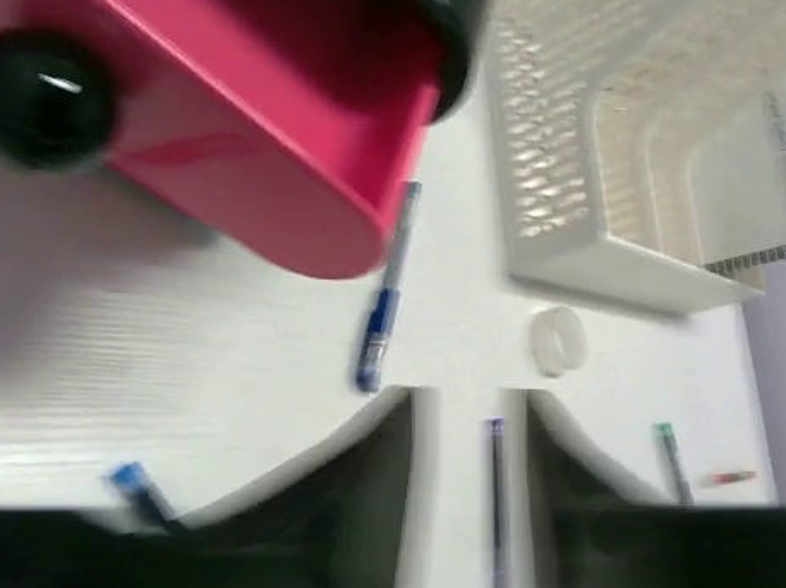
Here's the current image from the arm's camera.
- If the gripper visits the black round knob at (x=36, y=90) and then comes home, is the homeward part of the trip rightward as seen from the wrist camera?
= yes
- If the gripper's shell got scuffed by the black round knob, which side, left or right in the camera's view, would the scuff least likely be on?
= right
